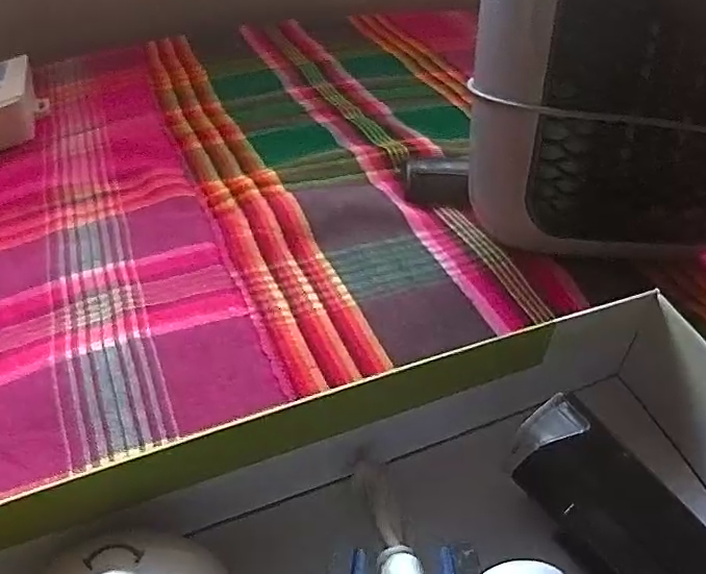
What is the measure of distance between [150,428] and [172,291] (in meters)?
0.057

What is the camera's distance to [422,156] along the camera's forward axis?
279 millimetres

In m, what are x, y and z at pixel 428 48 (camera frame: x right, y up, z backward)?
(0.046, 0.155, -0.392)

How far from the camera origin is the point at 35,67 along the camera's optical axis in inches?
15.60

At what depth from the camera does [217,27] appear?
1.365 ft

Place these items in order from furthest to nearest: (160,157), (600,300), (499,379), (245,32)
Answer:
1. (245,32)
2. (160,157)
3. (600,300)
4. (499,379)

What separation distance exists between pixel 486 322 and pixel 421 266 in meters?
0.033

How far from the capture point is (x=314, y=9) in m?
0.447

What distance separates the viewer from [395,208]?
24.7cm

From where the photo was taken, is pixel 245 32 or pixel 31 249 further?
pixel 245 32

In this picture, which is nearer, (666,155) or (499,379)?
(499,379)

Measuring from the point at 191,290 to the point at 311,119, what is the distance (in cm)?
13.2

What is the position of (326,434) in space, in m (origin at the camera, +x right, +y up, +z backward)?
(-0.006, -0.033, -0.140)

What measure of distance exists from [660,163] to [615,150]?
1.7 cm

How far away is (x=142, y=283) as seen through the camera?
0.211 metres

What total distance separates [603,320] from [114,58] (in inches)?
13.68

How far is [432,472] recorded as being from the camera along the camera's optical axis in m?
0.156

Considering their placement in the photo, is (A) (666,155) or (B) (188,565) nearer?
(B) (188,565)

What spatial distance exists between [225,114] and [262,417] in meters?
0.218

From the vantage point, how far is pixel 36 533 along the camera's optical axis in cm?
11.7

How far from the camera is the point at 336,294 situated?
20.9 centimetres

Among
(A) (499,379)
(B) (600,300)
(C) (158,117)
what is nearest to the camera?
(A) (499,379)

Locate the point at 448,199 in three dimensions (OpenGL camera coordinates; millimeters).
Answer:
(37, 35, -251)
